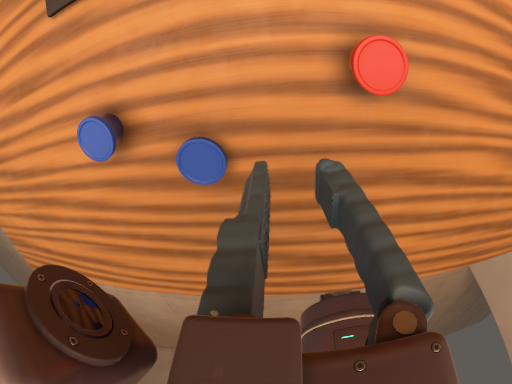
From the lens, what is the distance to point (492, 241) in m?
0.46

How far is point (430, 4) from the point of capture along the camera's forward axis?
197 mm

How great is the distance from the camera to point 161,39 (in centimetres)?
26.2

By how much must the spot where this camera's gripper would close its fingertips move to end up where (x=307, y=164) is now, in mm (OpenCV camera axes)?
(68, -31, 161)

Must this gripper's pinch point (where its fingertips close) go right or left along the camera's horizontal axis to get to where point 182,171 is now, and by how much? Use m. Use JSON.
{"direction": "left", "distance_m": 0.127}

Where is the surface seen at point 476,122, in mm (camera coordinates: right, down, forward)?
(391, -123, 286)

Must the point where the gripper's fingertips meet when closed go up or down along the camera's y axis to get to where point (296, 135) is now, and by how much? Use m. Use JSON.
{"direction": "up", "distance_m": 0.071}

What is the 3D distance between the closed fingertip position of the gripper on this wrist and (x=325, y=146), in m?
0.18

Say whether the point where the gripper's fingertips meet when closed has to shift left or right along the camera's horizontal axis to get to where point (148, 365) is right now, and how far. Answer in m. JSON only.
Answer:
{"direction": "left", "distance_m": 0.052}

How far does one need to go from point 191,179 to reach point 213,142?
7.5 centimetres

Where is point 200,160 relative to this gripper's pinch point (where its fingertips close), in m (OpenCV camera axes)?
(-0.095, -0.037, 0.152)

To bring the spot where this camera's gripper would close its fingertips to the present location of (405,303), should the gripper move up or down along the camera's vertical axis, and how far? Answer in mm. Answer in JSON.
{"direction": "down", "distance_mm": 57}

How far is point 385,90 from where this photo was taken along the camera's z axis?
0.24 metres

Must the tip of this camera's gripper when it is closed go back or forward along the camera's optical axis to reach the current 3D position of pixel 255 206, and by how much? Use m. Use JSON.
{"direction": "back", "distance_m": 0.060}

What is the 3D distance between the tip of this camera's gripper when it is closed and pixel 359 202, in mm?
86

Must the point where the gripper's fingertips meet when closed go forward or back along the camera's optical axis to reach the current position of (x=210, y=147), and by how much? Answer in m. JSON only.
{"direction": "forward", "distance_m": 0.138}

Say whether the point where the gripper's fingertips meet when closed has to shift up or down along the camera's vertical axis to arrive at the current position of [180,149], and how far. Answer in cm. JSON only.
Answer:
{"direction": "up", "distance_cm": 5.2}

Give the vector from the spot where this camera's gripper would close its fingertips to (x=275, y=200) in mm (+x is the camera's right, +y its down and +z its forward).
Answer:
(22, 25, 204)

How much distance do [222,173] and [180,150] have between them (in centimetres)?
7.3

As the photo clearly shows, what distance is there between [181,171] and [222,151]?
0.08 metres
